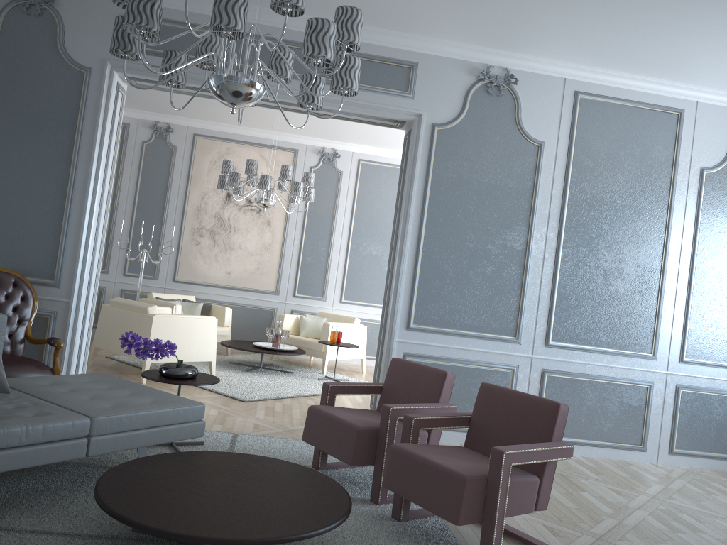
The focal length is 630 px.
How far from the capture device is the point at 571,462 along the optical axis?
4.25m

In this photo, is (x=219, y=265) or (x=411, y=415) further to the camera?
(x=219, y=265)

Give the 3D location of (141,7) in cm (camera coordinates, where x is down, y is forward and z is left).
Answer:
(-87, 215, 76)

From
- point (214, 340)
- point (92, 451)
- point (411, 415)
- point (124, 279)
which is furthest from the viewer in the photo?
point (124, 279)

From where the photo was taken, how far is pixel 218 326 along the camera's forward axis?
7.17m

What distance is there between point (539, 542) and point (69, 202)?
3.37m

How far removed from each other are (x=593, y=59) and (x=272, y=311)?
4851 millimetres

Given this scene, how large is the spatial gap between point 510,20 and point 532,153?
97 cm

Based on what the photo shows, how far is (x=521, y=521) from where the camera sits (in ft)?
9.75

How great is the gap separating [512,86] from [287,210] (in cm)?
399

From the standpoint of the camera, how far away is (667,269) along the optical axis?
15.0ft

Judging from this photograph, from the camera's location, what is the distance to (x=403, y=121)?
4.43 meters

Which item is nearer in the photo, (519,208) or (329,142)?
(519,208)

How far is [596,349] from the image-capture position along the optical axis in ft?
14.7

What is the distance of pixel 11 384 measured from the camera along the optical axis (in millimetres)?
2811

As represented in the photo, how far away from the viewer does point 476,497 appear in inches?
92.3

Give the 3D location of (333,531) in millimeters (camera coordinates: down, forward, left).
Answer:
(1083, 2521, 121)

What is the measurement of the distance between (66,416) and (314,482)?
977mm

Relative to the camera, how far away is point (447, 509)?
2.35 meters

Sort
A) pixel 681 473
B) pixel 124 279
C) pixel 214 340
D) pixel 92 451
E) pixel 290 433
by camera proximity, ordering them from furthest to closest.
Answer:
pixel 124 279, pixel 214 340, pixel 681 473, pixel 290 433, pixel 92 451

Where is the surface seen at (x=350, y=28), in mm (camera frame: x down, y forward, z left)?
(-890, 2399, 50)

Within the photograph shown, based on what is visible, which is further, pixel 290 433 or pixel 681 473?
pixel 681 473

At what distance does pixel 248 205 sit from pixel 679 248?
4.96m
